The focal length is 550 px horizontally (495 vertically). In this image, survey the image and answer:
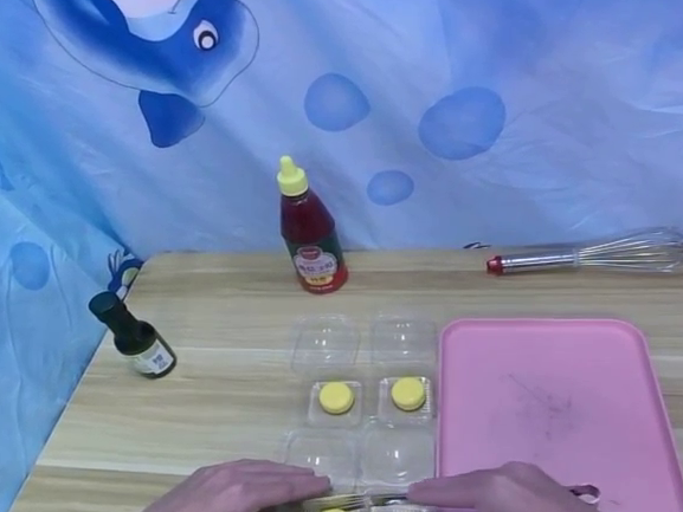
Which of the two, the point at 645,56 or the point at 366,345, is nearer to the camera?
the point at 645,56

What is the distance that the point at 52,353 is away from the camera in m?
0.655

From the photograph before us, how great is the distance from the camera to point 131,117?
0.636 meters

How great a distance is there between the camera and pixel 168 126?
64.1cm

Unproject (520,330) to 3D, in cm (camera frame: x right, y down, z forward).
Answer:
(20.4, 9.5, 61.6)

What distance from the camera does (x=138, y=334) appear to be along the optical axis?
2.042ft

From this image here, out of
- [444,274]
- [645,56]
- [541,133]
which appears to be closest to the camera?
[645,56]

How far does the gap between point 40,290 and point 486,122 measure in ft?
1.744

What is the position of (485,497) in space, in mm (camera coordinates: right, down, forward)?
(99, 184, 364)

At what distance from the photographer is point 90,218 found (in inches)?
29.73

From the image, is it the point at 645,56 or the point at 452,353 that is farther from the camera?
the point at 452,353

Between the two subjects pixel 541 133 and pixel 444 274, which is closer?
pixel 541 133

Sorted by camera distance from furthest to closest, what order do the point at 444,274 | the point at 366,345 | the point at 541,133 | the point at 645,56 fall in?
the point at 444,274, the point at 366,345, the point at 541,133, the point at 645,56

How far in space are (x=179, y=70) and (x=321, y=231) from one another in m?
0.238

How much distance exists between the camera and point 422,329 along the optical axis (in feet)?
2.108

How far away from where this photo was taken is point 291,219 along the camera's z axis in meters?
0.639

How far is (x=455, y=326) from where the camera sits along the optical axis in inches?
25.08

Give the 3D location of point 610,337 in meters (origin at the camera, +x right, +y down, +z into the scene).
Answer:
(0.294, 0.100, 0.588)

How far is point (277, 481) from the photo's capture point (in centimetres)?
46.9

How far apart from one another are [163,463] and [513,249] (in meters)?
0.516

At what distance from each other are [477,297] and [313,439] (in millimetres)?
274

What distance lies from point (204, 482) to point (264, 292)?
337mm

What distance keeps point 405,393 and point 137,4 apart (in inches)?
19.18
